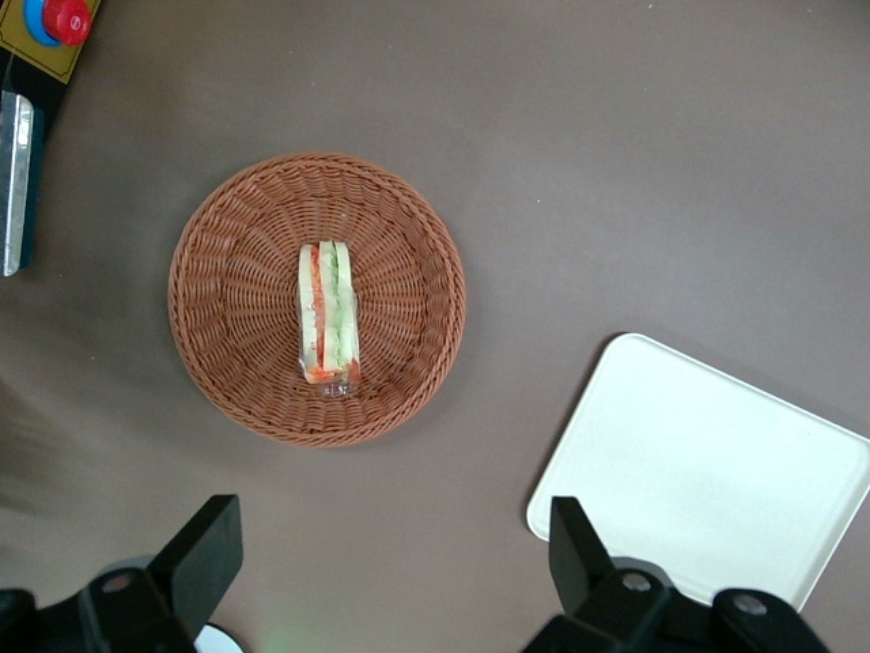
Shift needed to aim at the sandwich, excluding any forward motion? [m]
0.090 meters left and 0.018 meters up to line up with the sandwich.
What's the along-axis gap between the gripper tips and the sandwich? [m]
0.342 meters in the pointing direction.
